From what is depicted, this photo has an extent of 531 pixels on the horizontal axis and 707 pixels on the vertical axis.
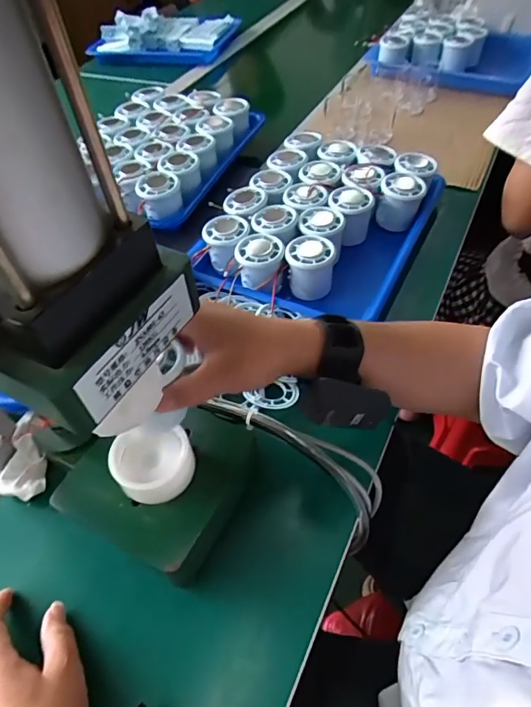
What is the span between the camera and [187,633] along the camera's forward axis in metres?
0.382

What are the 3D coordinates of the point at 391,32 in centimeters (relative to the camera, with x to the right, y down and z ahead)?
(29.4, -74.7, 106.7)

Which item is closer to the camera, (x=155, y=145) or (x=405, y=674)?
(x=405, y=674)

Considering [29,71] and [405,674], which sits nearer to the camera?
[29,71]

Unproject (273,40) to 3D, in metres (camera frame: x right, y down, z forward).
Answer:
(0.032, -1.241, 1.814)

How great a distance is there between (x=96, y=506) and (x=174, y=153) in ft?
1.632

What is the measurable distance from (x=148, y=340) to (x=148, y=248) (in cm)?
4.3

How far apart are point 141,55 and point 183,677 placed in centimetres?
121.1

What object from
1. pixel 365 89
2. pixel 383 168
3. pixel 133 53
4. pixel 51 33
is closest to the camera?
pixel 51 33

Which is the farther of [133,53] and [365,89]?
[133,53]

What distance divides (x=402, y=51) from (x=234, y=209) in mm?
723

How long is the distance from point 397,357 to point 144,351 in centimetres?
24.1

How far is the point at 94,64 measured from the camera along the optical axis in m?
1.082

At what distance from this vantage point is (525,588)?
25.9cm

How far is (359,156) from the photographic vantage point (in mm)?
664

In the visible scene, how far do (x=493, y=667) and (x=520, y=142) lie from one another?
23.87 inches

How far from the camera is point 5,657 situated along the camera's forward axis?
0.293 meters

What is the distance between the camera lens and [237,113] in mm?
738

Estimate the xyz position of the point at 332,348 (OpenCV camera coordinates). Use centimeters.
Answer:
(5.1, -0.3, 34.6)

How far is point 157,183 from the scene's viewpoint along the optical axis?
1.964ft

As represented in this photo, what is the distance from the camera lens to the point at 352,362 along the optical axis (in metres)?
0.355

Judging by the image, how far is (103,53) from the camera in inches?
42.47

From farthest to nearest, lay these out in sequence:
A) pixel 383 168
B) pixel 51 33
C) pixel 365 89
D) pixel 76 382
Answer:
pixel 365 89 → pixel 383 168 → pixel 76 382 → pixel 51 33
